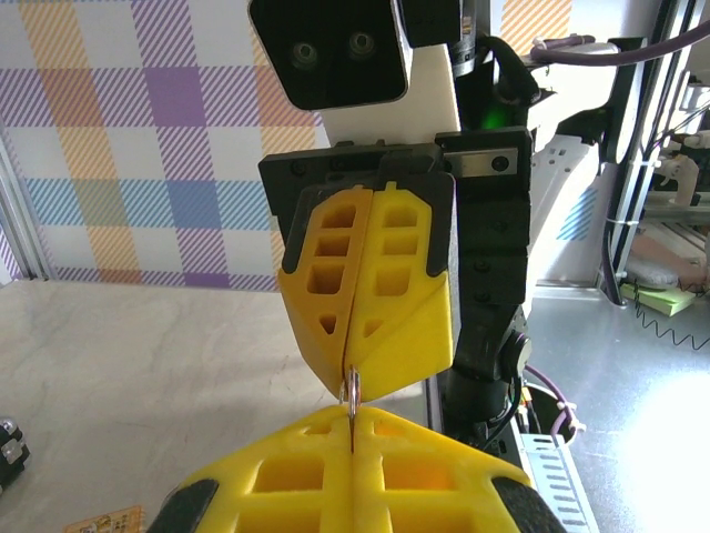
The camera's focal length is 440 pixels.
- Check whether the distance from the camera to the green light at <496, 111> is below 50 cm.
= yes
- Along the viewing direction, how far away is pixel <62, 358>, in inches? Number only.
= 22.4
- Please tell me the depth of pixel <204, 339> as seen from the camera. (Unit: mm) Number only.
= 603
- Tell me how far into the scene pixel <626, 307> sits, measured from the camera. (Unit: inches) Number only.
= 25.8
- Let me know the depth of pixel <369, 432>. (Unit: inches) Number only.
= 3.1
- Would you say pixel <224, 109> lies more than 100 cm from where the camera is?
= no
